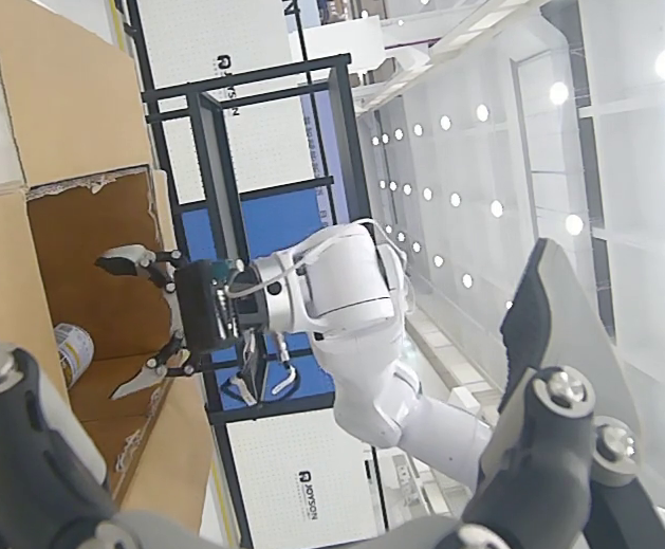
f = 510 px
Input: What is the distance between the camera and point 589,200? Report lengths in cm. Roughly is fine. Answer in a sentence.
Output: Point 589,200 is at a depth of 527 centimeters.
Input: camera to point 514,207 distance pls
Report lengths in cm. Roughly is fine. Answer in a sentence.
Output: Measured from the camera, point 514,207 is 617 centimeters away.
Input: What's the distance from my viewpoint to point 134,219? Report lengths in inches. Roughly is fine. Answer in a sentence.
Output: Along the camera's viewing axis, point 134,219 is 22 inches out.
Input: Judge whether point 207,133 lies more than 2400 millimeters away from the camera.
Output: no
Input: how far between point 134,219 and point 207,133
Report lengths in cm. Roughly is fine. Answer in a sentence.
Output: Point 207,133 lies at a distance from point 134,219 of about 62 centimeters.
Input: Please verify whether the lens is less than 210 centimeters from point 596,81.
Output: no
